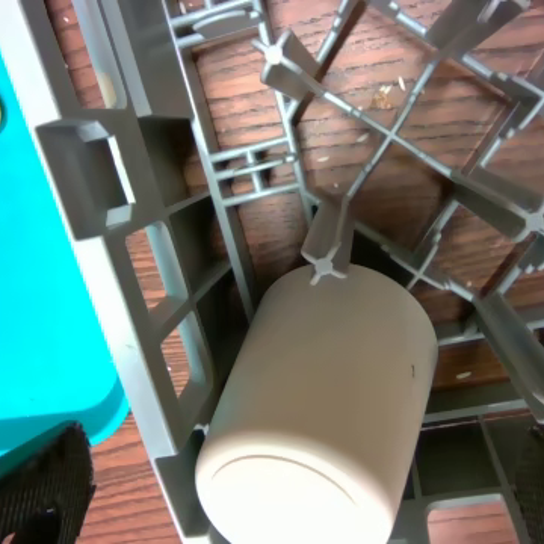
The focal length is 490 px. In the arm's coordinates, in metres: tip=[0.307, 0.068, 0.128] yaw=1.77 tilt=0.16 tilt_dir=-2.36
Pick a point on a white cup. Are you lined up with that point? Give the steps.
White cup: pixel (322, 408)
Where the gripper would land: (320, 323)
Error right in the picture ≈ 0.003 m
Error up in the picture ≈ -0.013 m
Picture right, in the arm's axes = (cos(yaw), sin(yaw)) = (cos(1.77), sin(1.77)) = (-0.198, 0.980)
Picture up, in the arm's axes = (-sin(yaw), cos(yaw)) = (-0.980, -0.198)
Move = error right × picture right + error up × picture up = 0.003 × (-0.198, 0.980) + (-0.013) × (-0.980, -0.198) = (0.012, 0.006) m
Goal = tip + move = (0.307, 0.068) + (0.012, 0.006) = (0.319, 0.074) m
Length of the move = √(0.012² + 0.006²) = 0.013 m
Lined up (within 0.02 m)? 0.013 < 0.02, so yes
